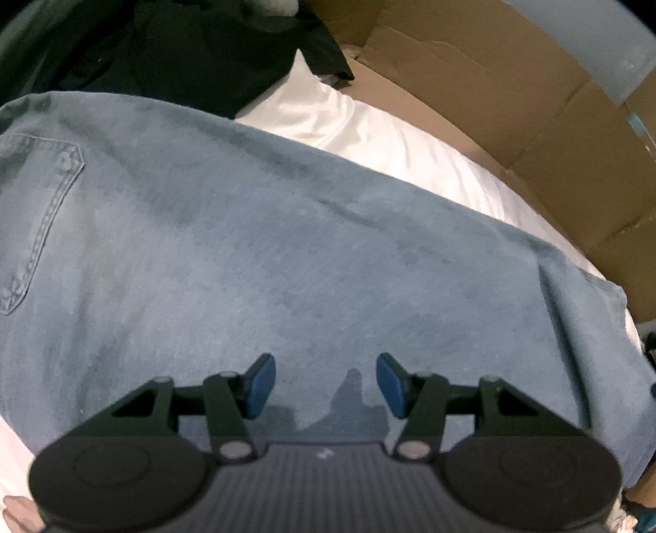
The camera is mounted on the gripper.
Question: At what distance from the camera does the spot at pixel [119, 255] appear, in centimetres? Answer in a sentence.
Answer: The spot at pixel [119, 255] appears at a camera distance of 13.9 cm.

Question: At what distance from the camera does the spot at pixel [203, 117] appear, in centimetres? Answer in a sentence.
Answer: The spot at pixel [203, 117] appears at a camera distance of 16.6 cm.

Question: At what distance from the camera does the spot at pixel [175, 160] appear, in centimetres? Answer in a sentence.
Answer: The spot at pixel [175, 160] appears at a camera distance of 16.2 cm.

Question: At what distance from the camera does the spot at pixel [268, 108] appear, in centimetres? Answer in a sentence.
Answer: The spot at pixel [268, 108] appears at a camera distance of 20.1 cm.

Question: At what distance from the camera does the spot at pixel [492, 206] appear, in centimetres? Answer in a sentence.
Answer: The spot at pixel [492, 206] appears at a camera distance of 27.6 cm.

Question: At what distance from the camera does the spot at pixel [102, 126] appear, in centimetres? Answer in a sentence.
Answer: The spot at pixel [102, 126] appears at a camera distance of 14.1 cm.

